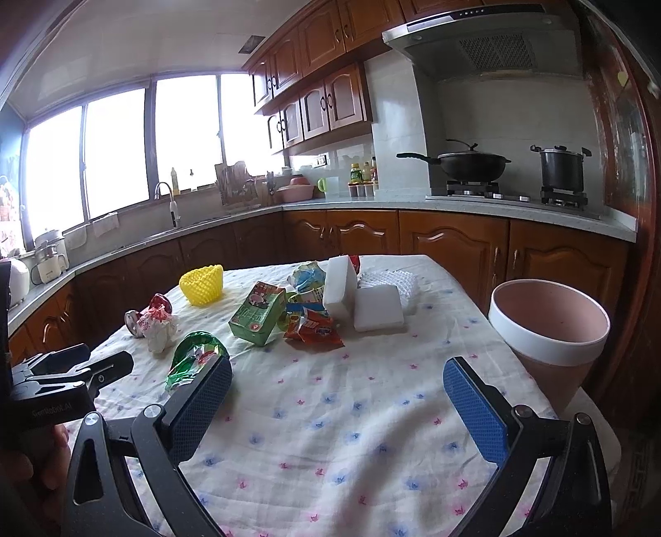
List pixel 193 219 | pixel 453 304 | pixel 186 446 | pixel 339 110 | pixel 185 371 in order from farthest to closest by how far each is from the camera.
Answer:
pixel 193 219, pixel 339 110, pixel 453 304, pixel 185 371, pixel 186 446

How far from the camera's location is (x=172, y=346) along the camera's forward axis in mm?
316

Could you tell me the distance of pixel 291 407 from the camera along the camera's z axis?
214mm

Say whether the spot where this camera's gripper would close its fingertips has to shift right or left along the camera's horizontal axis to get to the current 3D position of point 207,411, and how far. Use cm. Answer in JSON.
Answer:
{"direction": "left", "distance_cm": 5.1}

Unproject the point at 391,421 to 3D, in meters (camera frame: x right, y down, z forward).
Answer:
(0.046, 0.112, 0.182)

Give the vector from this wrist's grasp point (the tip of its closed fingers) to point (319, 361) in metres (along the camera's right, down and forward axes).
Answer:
(-0.019, 0.051, 0.149)

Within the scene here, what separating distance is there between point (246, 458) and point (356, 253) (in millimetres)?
1150

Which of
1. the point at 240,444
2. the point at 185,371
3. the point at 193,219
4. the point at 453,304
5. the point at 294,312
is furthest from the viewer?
the point at 193,219

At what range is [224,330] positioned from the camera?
359mm

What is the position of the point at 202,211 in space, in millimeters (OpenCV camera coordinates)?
(-1023, -553, 1711)

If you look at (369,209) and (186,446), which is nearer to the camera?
(186,446)

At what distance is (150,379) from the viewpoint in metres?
0.24

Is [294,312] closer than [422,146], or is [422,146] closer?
[294,312]

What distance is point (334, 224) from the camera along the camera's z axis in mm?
1317

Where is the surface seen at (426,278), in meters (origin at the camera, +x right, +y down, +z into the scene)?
(0.169, -0.010, 0.456)

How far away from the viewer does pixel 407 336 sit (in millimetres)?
302

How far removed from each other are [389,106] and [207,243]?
131.7cm

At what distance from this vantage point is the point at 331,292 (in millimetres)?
309

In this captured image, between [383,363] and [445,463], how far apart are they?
0.443 ft

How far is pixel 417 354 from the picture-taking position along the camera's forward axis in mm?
266

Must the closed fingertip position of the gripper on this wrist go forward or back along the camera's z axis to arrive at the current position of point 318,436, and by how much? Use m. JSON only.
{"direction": "forward", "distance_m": 0.051}

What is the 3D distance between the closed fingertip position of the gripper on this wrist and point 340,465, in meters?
0.10

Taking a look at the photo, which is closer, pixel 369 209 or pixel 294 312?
pixel 294 312

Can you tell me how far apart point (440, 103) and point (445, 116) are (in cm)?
8.9

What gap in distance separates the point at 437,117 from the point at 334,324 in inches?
53.25

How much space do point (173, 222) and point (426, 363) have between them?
1.89m

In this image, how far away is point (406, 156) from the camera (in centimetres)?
100.6
